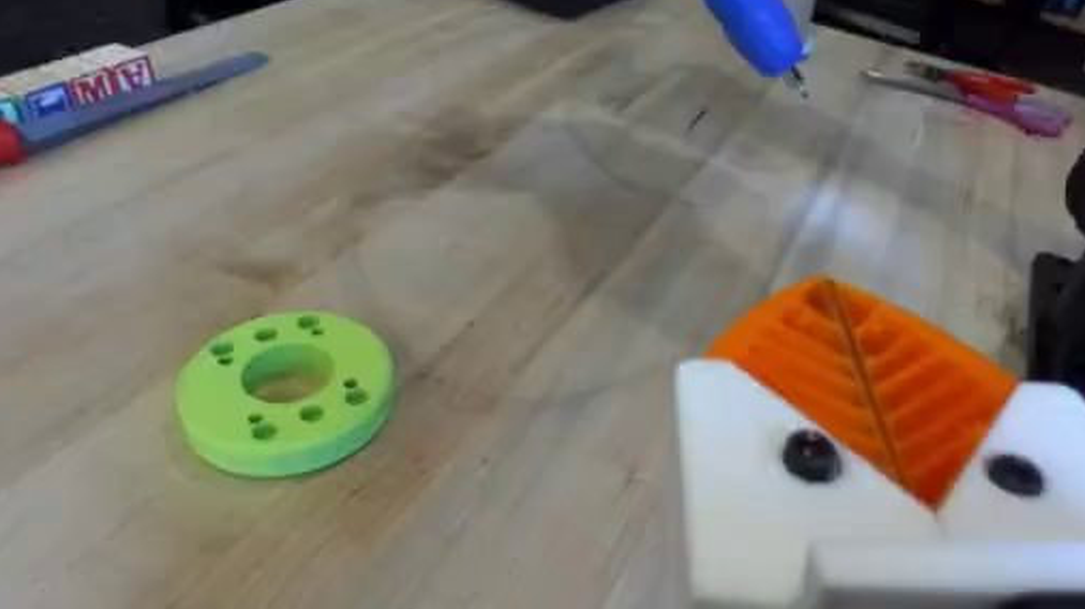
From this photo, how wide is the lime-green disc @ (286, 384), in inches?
3.5 inches
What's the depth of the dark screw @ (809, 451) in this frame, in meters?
0.111 meters
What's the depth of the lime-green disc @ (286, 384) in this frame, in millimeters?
362 millimeters
